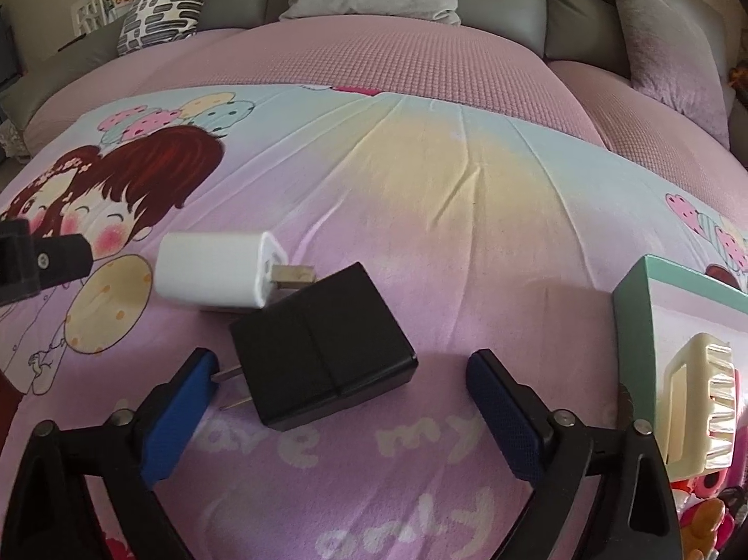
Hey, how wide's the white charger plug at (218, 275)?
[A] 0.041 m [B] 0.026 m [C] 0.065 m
B
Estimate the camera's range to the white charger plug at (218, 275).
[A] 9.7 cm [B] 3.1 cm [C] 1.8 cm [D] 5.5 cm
A
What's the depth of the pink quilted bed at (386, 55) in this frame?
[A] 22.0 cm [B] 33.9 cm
B
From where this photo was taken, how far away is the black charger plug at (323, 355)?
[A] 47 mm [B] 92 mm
B
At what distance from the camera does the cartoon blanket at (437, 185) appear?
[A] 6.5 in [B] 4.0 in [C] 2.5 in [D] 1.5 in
A
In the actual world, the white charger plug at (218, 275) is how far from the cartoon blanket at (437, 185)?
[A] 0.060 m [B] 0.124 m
B
